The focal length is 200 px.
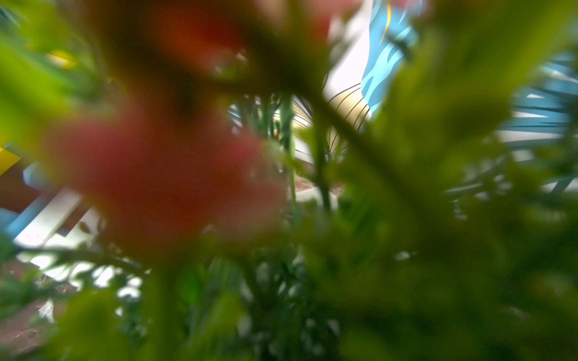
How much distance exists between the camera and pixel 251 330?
0.070 m

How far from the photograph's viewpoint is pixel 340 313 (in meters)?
0.067

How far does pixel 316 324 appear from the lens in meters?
0.070

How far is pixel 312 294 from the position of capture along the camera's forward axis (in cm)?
7.2

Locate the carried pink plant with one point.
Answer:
(406, 188)

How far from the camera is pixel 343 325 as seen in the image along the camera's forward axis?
0.065 meters

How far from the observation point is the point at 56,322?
72 mm
